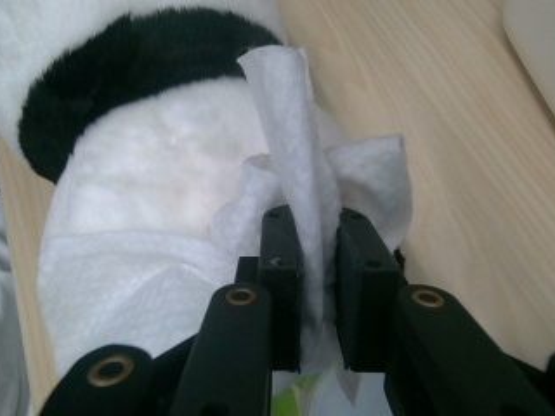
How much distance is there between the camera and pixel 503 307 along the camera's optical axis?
19.4 centimetres

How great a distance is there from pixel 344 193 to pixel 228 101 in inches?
2.95

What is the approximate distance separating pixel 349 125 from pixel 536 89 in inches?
4.65

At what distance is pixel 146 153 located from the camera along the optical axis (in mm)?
150

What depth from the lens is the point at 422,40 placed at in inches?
10.23

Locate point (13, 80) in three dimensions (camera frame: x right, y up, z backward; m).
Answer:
(-0.112, 0.054, -0.158)

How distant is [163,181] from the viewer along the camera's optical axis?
14.7 centimetres

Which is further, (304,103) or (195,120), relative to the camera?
(195,120)

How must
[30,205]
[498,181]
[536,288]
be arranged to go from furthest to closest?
[30,205] → [498,181] → [536,288]

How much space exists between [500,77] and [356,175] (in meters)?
0.199

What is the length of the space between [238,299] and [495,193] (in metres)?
0.198

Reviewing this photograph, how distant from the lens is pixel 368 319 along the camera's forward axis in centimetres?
7.4

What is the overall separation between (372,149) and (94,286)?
9.7 cm

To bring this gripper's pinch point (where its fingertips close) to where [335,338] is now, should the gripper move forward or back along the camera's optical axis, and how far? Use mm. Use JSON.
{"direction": "back", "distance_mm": 22}

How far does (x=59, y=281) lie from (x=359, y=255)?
0.361 ft

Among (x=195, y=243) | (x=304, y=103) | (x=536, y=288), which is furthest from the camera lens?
(x=536, y=288)

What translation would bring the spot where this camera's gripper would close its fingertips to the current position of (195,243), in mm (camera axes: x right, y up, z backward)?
(-33, -4, -3)

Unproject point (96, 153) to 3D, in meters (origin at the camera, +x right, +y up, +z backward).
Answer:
(-0.074, 0.022, -0.153)

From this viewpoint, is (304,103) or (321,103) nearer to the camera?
(304,103)

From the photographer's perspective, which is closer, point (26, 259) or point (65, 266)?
point (65, 266)

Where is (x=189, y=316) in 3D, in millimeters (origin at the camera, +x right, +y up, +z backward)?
(-23, -29, -99)

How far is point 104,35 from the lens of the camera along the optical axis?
15.3cm

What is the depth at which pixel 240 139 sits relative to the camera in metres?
0.150

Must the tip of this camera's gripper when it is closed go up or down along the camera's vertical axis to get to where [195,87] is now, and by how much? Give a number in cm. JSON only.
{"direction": "up", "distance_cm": 5.7}

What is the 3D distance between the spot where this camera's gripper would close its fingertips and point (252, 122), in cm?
6.1

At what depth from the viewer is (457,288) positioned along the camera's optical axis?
200 millimetres

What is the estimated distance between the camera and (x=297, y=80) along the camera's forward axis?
8.4 centimetres
